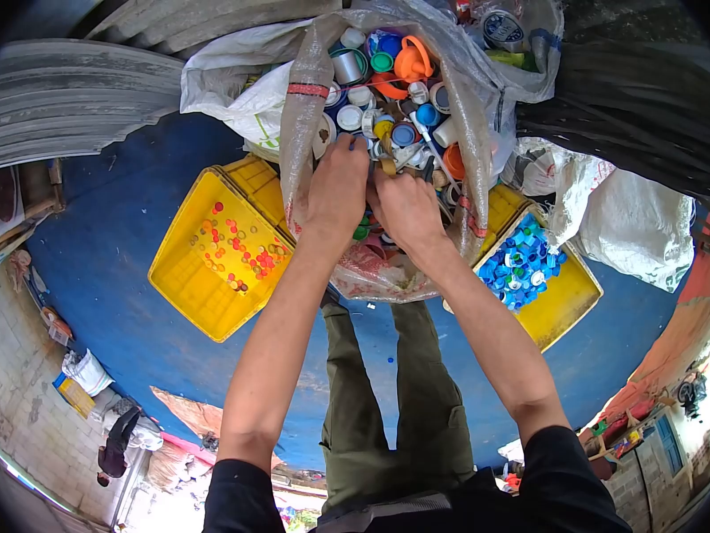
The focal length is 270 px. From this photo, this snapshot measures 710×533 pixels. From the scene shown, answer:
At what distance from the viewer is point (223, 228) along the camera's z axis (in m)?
1.059

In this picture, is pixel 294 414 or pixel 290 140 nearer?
pixel 290 140

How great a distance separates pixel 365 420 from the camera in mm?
603

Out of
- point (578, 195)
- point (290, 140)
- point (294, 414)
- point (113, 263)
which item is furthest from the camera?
point (294, 414)

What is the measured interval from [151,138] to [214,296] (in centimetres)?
80.0

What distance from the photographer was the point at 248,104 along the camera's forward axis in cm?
36.1

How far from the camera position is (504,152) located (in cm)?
49.1

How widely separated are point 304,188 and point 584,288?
116.9 centimetres

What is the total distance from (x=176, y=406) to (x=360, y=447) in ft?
9.837

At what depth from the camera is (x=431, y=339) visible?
2.148 ft

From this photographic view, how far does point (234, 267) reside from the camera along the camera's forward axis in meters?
1.167

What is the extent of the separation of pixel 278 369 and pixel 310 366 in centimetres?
146.0

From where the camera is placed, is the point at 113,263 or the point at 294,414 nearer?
the point at 113,263

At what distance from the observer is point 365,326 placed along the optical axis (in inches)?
52.42

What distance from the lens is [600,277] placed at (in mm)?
997

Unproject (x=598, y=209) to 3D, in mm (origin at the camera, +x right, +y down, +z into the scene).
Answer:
(631, -150, 481)

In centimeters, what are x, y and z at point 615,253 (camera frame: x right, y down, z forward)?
(66.2, -3.4, 45.2)

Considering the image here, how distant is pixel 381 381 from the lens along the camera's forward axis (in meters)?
1.485

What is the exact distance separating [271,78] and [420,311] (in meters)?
0.658

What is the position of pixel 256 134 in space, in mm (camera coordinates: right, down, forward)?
(-225, -301, 542)

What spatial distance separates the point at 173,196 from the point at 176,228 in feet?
1.368

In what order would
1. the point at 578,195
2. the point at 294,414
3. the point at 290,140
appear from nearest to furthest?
the point at 290,140 < the point at 578,195 < the point at 294,414
